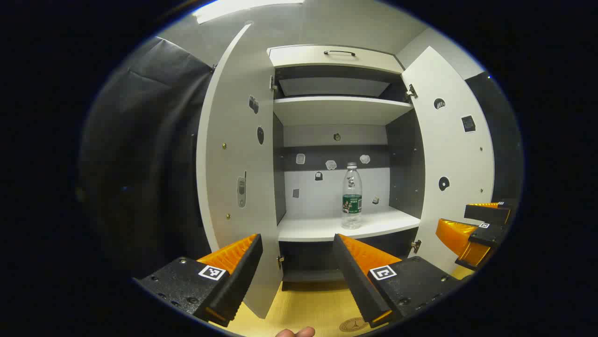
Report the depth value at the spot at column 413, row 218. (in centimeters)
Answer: It's roughly 38.7 cm from the lens.
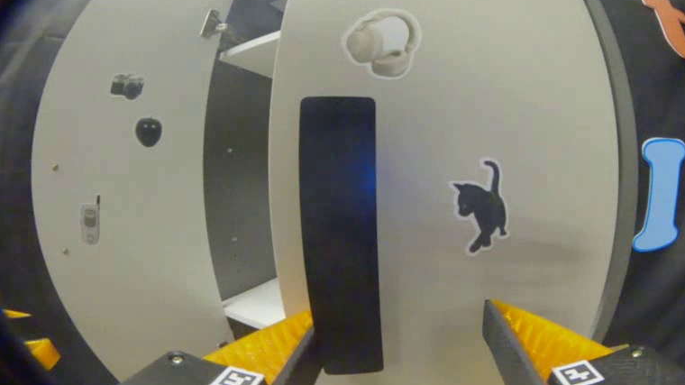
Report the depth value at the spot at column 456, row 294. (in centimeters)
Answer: It's roughly 13.8 cm from the lens.
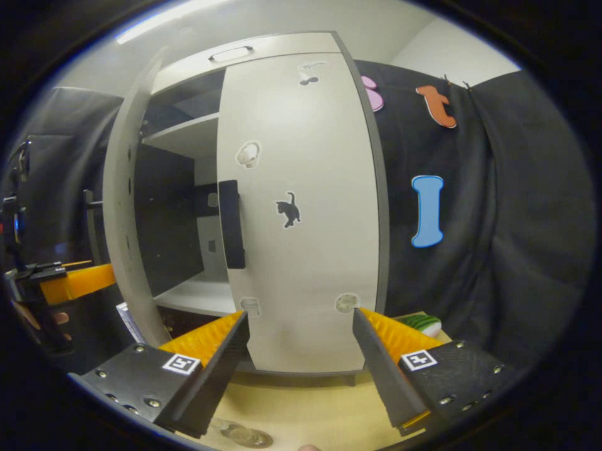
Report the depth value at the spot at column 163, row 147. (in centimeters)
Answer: It's roughly 41.8 cm from the lens.
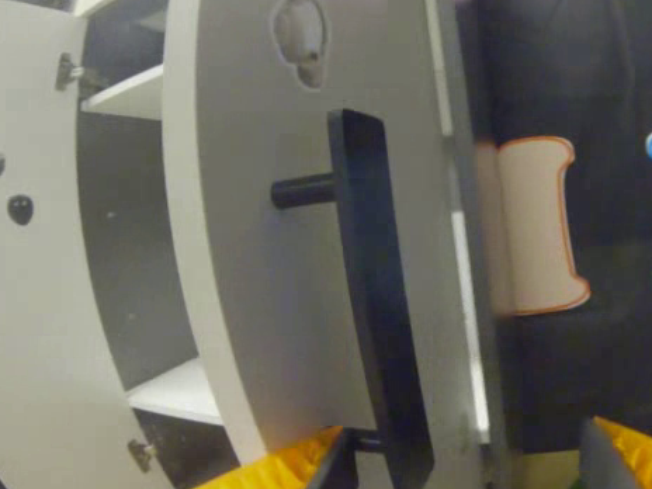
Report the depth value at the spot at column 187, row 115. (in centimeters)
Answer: It's roughly 11.6 cm from the lens.
